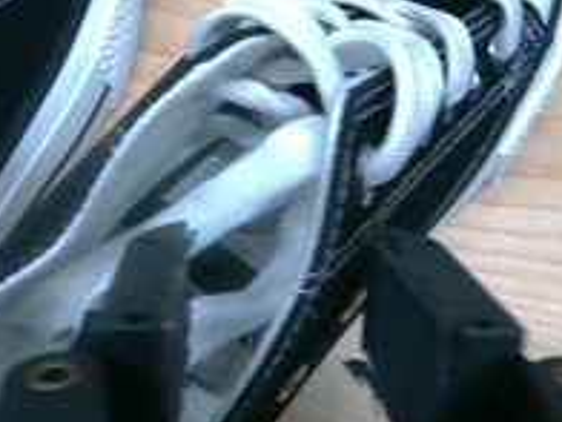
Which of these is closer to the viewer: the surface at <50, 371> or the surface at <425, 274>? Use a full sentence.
Out of the surface at <50, 371> and the surface at <425, 274>, closest to the camera is the surface at <50, 371>.
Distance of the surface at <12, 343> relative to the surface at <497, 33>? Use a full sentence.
The vector from the surface at <497, 33> to the surface at <12, 343> has a length of 13.1 centimeters.
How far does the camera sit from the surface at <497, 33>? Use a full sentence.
In this image, the depth of the surface at <497, 33> is roughly 15.9 centimeters.
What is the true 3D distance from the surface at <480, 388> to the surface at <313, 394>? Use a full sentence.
In the real scene, the surface at <480, 388> and the surface at <313, 394> are separated by 8.2 centimeters, point to point.
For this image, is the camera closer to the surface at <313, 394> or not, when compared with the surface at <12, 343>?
No.
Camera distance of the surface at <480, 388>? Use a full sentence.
The surface at <480, 388> sits 7.9 centimeters from the camera.
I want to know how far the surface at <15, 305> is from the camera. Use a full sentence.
The surface at <15, 305> sits 9.8 centimeters from the camera.
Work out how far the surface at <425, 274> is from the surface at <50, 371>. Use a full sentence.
From the surface at <425, 274> to the surface at <50, 371> it is 5.3 centimeters.
